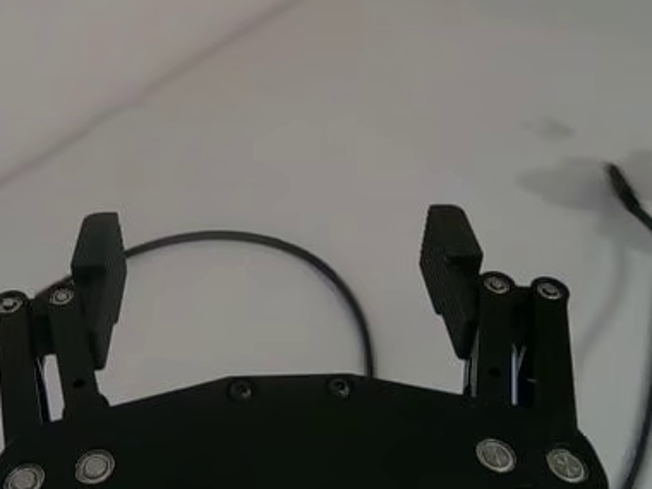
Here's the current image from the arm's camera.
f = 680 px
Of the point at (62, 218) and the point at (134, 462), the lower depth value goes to the point at (134, 462).
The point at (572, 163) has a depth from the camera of 43.9cm.
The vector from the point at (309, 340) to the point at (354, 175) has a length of 14.0cm.
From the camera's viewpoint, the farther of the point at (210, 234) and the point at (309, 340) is the point at (210, 234).
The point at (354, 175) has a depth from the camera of 46.4cm.
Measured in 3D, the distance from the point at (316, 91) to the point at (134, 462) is 47.9cm.
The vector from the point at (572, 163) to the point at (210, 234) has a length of 23.3cm.
